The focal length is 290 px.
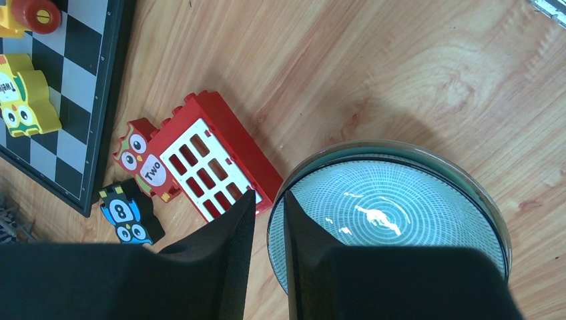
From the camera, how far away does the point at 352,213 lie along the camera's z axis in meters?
0.151

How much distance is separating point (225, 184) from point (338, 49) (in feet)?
0.398

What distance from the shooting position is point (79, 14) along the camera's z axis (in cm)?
22.0

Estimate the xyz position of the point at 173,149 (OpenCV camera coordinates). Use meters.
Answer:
(-0.081, -0.007, 0.217)

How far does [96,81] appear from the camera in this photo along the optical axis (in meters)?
0.237

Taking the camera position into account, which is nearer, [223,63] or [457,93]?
[457,93]

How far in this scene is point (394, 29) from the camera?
171 millimetres

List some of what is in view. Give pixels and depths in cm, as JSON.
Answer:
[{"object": "red block", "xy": [213, 153], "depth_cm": 20.5}, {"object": "pale green bowl", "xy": [394, 213], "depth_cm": 14.4}]

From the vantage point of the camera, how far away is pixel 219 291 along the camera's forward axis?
66 mm

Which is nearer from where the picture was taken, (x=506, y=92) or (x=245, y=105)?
(x=506, y=92)

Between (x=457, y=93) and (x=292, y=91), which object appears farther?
(x=292, y=91)

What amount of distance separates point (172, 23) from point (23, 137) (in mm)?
217

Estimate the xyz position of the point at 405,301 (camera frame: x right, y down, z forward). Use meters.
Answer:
(0.013, 0.015, 0.030)

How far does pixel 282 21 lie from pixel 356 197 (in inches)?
4.96

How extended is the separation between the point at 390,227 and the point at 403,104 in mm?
81

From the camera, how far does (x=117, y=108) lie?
0.875ft

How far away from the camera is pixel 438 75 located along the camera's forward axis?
0.561 ft

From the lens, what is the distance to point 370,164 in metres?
0.137
